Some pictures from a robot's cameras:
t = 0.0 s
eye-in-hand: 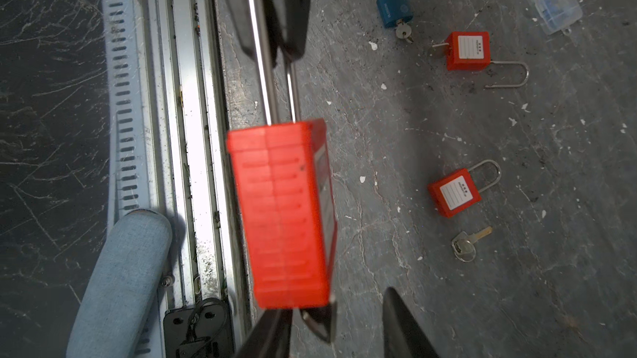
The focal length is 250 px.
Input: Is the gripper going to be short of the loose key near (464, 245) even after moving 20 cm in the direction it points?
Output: Nope
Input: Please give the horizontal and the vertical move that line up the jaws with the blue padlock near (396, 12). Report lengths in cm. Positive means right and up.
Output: (+7.7, +9.7)
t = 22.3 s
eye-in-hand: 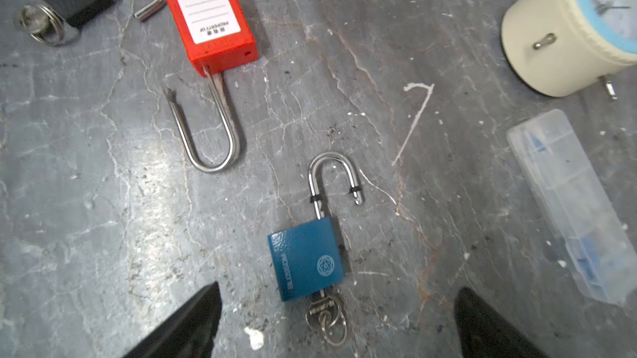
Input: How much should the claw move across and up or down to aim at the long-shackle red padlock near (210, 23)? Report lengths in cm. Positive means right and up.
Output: (-7.3, +8.6)
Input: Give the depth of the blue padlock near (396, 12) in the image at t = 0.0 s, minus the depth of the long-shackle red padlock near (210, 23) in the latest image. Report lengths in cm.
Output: 16.2
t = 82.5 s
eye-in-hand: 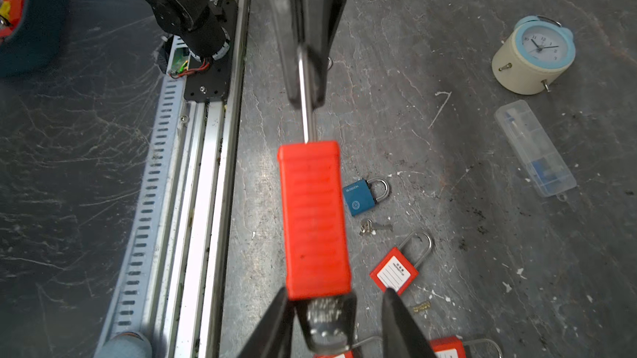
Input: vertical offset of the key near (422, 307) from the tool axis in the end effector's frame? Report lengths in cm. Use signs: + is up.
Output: -19.8
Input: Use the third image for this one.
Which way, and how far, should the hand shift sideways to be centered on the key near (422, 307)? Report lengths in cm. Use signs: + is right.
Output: +10.4
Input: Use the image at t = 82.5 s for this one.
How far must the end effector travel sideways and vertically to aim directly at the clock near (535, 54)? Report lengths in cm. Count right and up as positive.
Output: (+27.3, +5.0)
